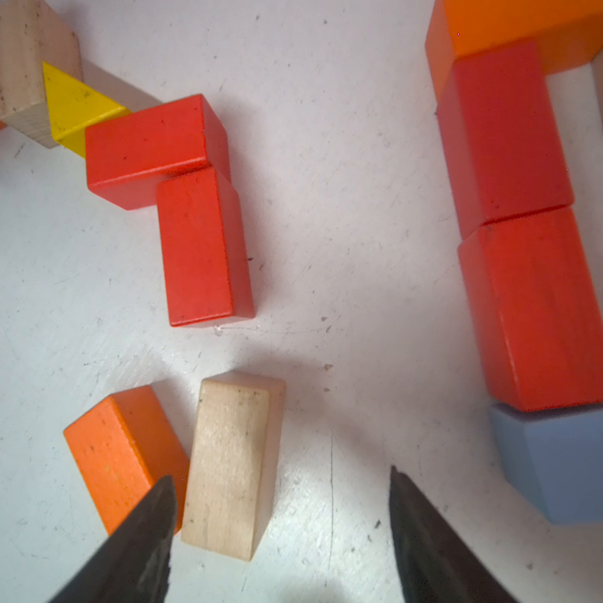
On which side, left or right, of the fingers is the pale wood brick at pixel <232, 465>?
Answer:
left
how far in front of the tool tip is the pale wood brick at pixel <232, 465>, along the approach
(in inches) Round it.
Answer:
1 inch
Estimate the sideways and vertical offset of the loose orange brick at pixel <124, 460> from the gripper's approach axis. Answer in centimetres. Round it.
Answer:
left: 7 centimetres, then down: 3 centimetres
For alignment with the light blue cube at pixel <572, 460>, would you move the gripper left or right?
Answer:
right
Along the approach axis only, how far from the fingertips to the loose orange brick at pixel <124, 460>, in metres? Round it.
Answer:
0.04 metres
